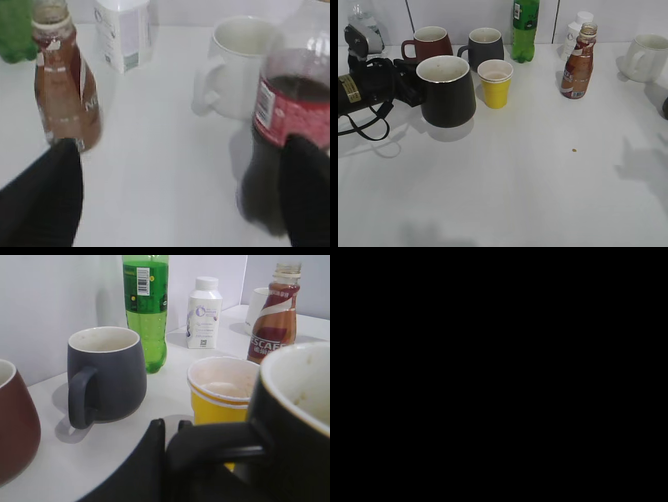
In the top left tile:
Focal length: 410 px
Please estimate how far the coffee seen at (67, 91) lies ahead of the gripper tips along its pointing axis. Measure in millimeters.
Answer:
Ignoring sideways offset, the coffee seen at (67, 91) is ahead of the fingertips along the approach axis by 219 mm.
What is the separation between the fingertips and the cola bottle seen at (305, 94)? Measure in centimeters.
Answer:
From the fingertips, the distance to the cola bottle seen at (305, 94) comes to 15.6 cm.
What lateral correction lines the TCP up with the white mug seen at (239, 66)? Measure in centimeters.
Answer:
Seen from the wrist camera, the white mug seen at (239, 66) is offset from the fingertips by 6.1 cm right.
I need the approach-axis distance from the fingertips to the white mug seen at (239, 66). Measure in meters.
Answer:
In the gripper's forward direction, the gap from the tips to the white mug seen at (239, 66) measures 0.272 m.
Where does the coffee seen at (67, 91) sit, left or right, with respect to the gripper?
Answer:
With respect to the fingers, the coffee seen at (67, 91) is located on the left.
